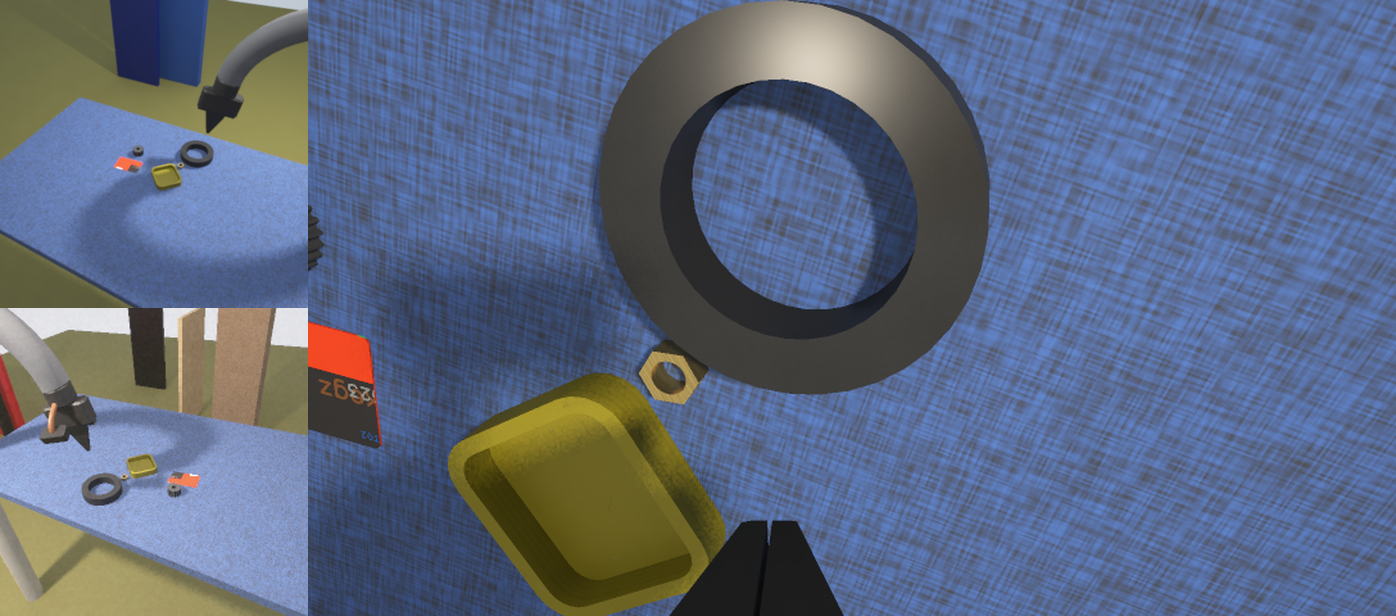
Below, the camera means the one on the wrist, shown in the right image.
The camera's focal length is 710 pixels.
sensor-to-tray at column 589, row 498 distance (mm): 287
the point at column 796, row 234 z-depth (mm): 230
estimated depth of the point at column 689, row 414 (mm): 265
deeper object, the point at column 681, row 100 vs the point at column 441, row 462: point at column 441, row 462
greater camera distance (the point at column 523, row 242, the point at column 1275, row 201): point at column 523, row 242
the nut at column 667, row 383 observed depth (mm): 256
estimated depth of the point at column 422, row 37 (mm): 229
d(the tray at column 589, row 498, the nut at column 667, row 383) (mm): 70
